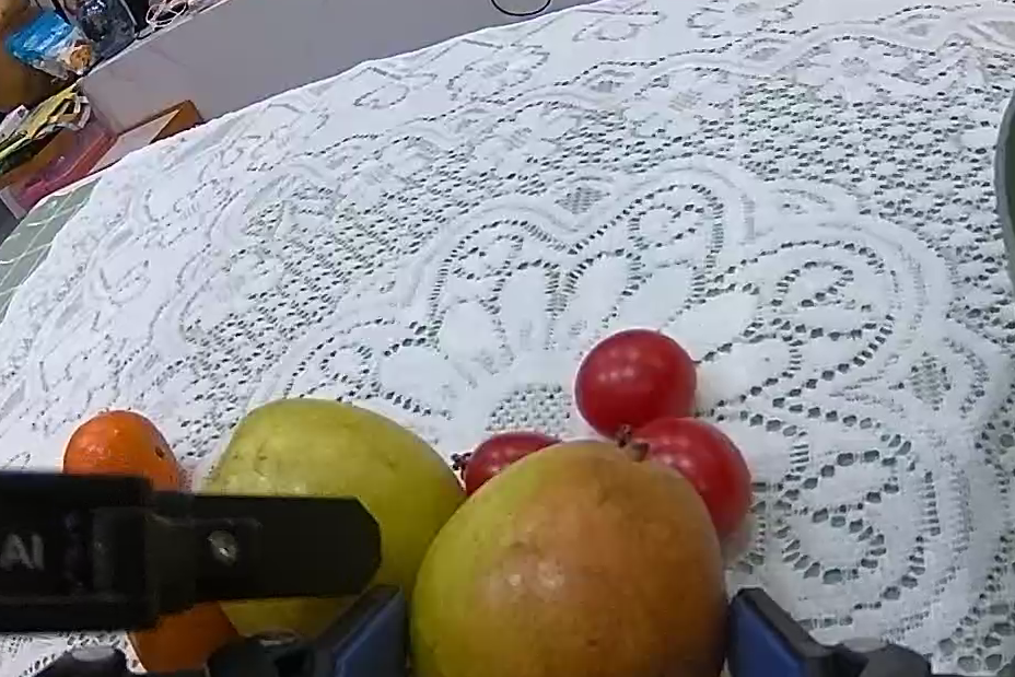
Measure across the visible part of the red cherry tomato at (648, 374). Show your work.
Actual span: about 3.2 cm
Edges: (576, 395), (693, 362)
Span in pixels = sqrt((693 - 576)^2 + (395 - 362)^2) = 122 px
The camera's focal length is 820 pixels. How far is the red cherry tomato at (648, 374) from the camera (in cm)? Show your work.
Distance from the camera = focal length * actual span / span in pixels = 820 * 3.2 / 122 = 21.5 cm
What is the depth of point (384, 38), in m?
1.55
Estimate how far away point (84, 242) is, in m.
0.50
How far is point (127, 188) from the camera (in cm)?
53.9
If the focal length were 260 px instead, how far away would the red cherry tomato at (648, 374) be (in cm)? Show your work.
Distance from the camera = focal length * actual span / span in pixels = 260 * 3.2 / 122 = 6.8 cm
